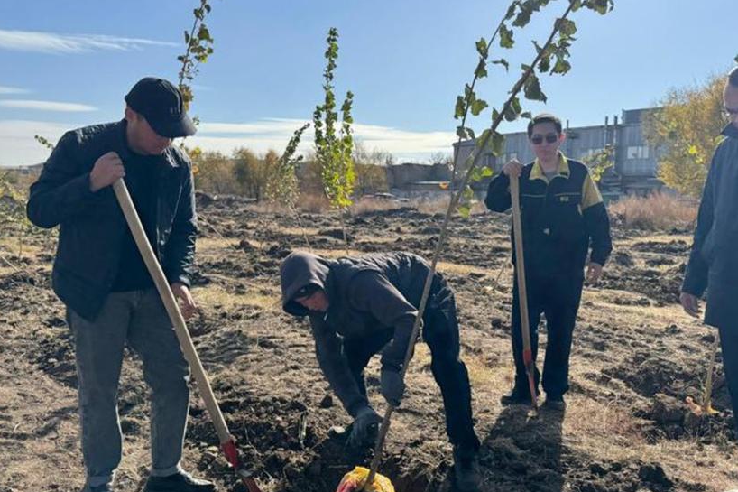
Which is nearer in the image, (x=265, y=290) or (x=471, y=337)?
(x=471, y=337)

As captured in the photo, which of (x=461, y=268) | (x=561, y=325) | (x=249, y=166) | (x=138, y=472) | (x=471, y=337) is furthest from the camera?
(x=249, y=166)

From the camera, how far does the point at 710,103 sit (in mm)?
21740

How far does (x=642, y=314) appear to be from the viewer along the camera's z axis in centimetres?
816

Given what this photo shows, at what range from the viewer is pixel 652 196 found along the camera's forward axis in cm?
2434

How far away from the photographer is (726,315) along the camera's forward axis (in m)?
2.87

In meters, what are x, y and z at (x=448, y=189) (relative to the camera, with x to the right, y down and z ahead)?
(0.43, -0.30, 3.42)

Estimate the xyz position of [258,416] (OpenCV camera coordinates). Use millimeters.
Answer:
(-695, 1079, 4111)

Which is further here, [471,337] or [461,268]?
[461,268]

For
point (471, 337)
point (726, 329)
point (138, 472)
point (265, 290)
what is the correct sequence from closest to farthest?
point (726, 329) → point (138, 472) → point (471, 337) → point (265, 290)

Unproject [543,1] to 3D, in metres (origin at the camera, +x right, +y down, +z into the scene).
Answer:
(0.69, -0.96, 2.52)

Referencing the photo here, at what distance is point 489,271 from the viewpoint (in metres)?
12.1

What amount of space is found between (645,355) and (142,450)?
4.46m

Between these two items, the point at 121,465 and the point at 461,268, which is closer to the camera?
the point at 121,465

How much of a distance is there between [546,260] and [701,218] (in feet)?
3.88

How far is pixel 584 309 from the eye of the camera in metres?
8.45

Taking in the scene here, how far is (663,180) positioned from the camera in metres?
23.3

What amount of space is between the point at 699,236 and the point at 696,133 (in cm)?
2088

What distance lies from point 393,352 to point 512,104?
119 cm

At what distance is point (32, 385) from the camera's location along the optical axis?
532cm

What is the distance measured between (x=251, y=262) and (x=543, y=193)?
7.67 meters

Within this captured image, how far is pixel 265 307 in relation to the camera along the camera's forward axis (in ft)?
25.7

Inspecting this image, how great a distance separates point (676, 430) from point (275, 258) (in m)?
8.77
